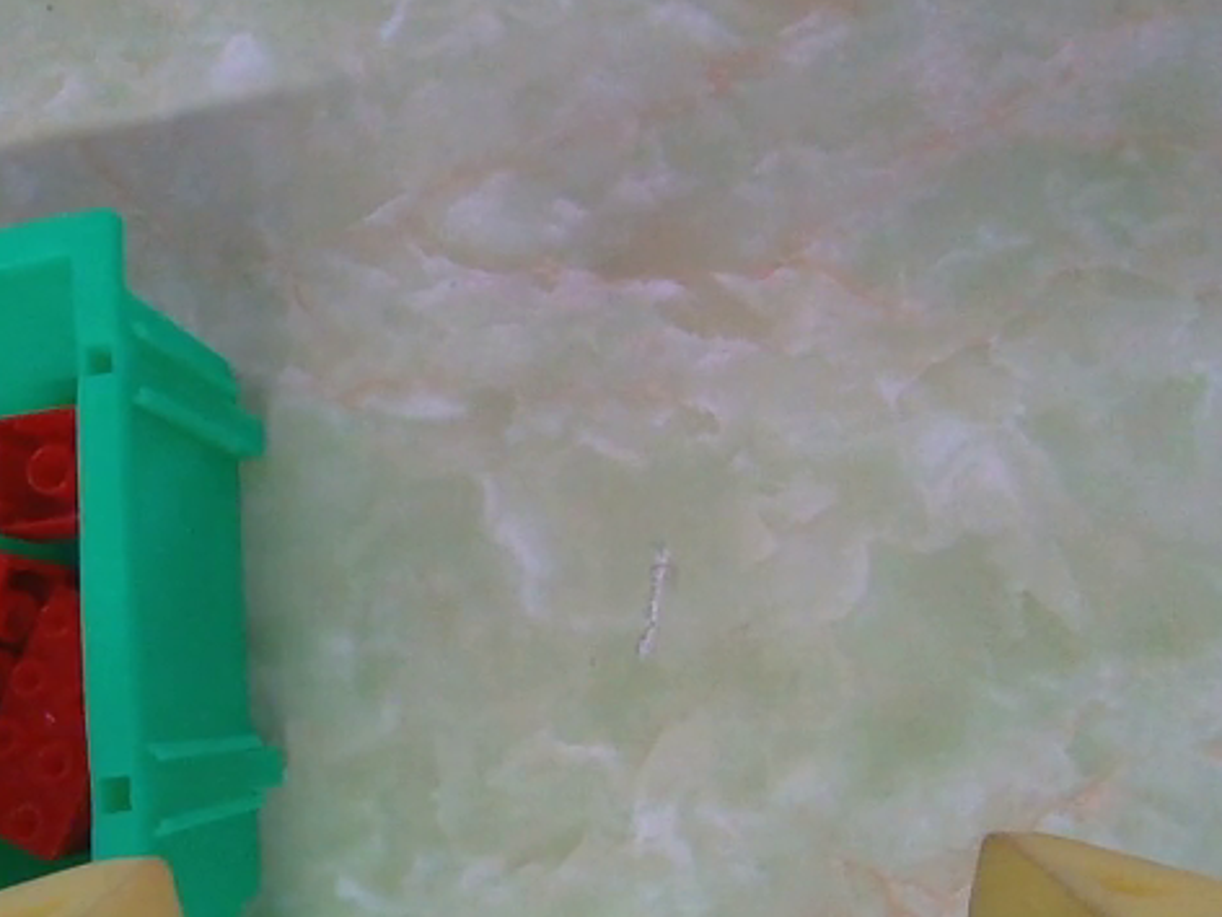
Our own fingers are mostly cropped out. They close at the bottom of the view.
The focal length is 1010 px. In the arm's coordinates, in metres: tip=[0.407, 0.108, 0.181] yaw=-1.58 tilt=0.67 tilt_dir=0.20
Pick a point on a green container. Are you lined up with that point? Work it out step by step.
Green container: pixel (161, 604)
Where the gripper would land if lowered vertically: (681, 786)
Offset right in the image ≈ -0.107 m
Offset up in the image ≈ 0.043 m
Image right, in the arm's axes = (cos(yaw), sin(yaw)) = (cos(-1.58), sin(-1.58)) = (-0.009, -1.000)
Image up, in the arm's axes = (-sin(yaw), cos(yaw)) = (1.000, -0.009)
Move = offset right · image right + offset up · image up = -0.107 · (-0.009, -1.000) + 0.043 · (1.000, -0.009) = (0.044, 0.107) m
Target = tip + move = (0.407, 0.108) + (0.044, 0.107) = (0.451, 0.215) m
Length of the move = √(0.044² + 0.107²) = 0.116 m
Lined up (within 0.02 m)? 0.116 ≥ 0.02, so no
